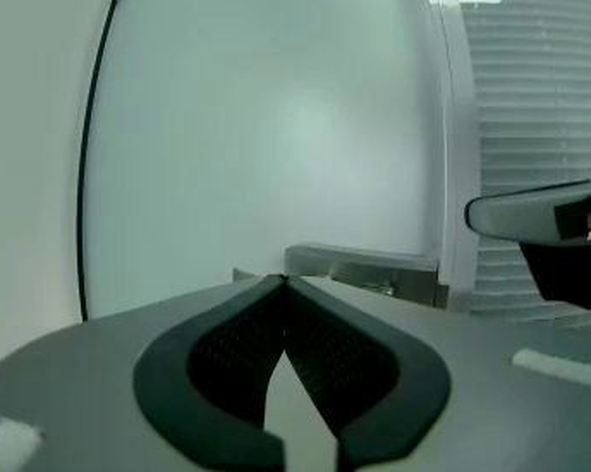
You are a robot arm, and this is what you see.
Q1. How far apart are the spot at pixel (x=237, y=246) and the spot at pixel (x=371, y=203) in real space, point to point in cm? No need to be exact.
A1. 22cm.

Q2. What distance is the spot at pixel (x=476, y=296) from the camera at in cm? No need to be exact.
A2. 33cm.

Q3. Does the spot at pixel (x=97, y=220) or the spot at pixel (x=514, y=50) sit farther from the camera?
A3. The spot at pixel (x=97, y=220).

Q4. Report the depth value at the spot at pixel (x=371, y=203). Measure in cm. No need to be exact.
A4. 35cm.

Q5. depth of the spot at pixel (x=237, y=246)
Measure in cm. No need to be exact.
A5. 43cm.

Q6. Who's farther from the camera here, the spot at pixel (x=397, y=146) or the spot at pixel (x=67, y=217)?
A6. The spot at pixel (x=67, y=217).

